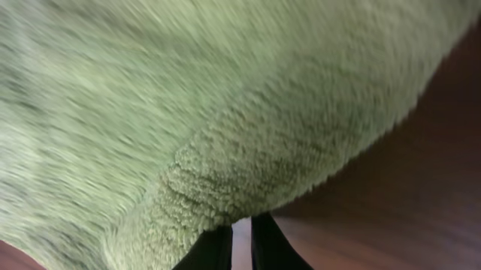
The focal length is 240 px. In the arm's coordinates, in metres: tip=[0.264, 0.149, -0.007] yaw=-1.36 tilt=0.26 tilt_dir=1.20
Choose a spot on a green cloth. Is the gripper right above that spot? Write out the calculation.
Green cloth: at (191, 106)
Spot straight below the gripper: (240, 216)
Gap right in the image ≈ -0.019 m
Gap up in the image ≈ 0.044 m
Image right, in the arm's axes = (cos(yaw), sin(yaw)) = (cos(-1.36), sin(-1.36)) = (0.209, -0.978)
Image up, in the arm's axes = (-sin(yaw), cos(yaw)) = (0.978, 0.209)
Move = gap right * image right + gap up * image up = -0.019 * (0.209, -0.978) + 0.044 * (0.978, 0.209) = (0.039, 0.028) m
New position = tip + move = (0.264, 0.149) + (0.039, 0.028) = (0.303, 0.177) m
Distance to move = sqrt(0.039^2 + 0.028^2) = 0.048 m
Lined up (within 0.02 m)? 0.048 >= 0.02, so no
